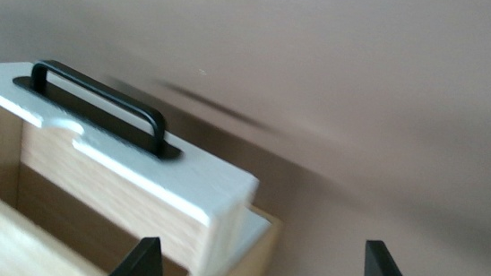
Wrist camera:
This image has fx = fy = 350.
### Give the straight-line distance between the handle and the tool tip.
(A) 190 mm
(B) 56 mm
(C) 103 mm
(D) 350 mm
A

